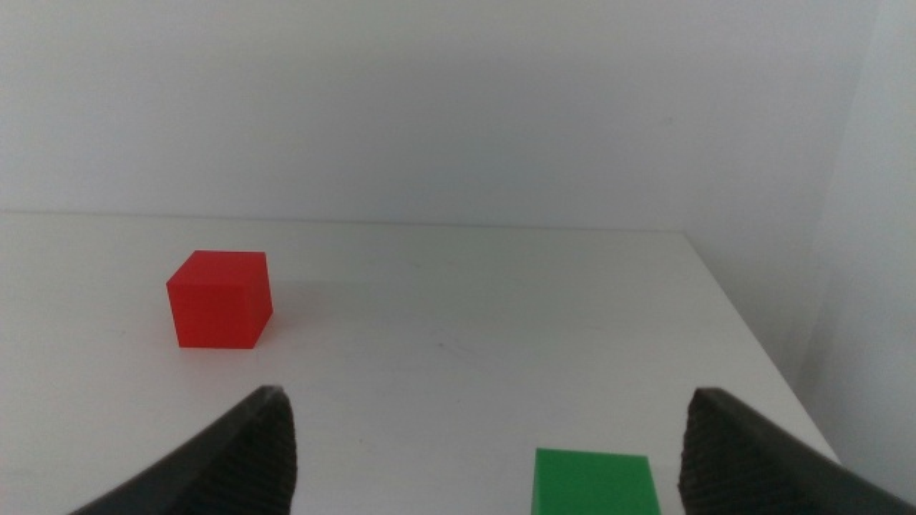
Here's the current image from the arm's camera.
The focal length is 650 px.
### Looking from the camera, should the label 'the red cube at (218, 286) is on the right of the green cube at (590, 484)' be rejected?
yes

### Told to pick the object farther left in the photo, which should the robot choose: the green cube at (590, 484) or the red cube at (218, 286)?
the red cube

### Suppose you tipped the photo onto its side so its top edge faced right. Which of the green cube at (590, 484) or the red cube at (218, 286) would sit nearer the left edge?
the green cube

